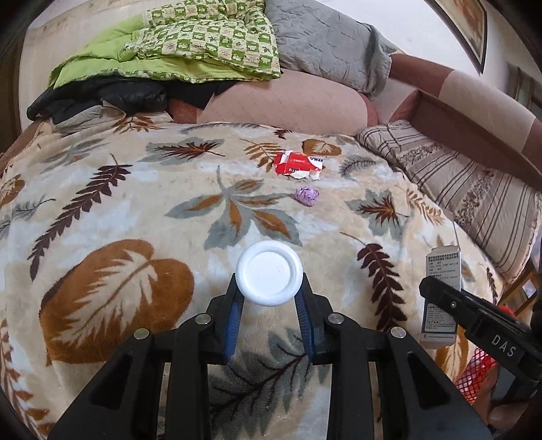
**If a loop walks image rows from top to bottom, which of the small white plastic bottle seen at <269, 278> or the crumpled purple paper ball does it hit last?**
the small white plastic bottle

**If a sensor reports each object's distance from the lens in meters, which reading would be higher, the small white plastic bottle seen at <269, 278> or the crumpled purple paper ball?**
the crumpled purple paper ball

